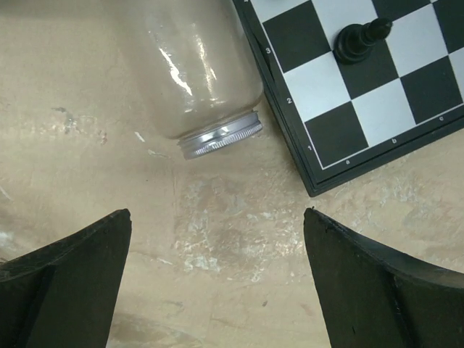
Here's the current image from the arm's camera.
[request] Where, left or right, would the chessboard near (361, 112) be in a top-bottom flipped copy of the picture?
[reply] right
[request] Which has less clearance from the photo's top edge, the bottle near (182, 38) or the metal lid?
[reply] the bottle
